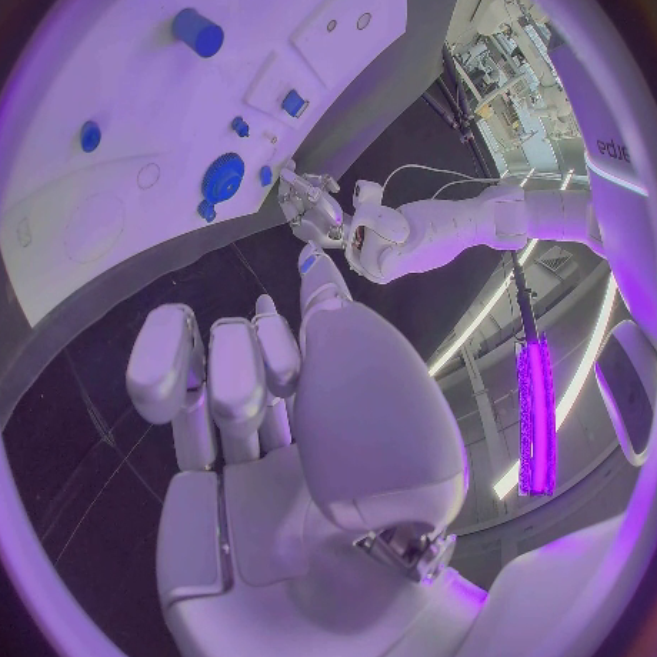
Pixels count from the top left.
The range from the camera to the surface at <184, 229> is 21.3 centimeters.
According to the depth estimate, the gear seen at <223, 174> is 18.2 centimeters from the camera.
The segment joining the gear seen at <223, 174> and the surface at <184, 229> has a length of 9.0 centimeters.
